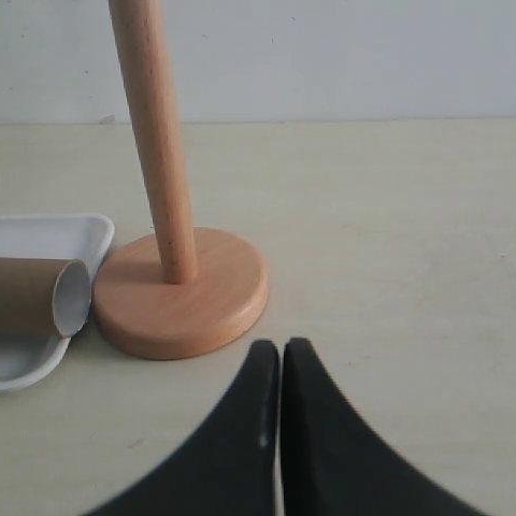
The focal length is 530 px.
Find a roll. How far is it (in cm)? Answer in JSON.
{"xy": [23, 296], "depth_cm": 32.7}
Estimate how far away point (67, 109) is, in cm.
66.3
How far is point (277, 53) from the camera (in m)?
0.619
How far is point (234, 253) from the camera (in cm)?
41.1
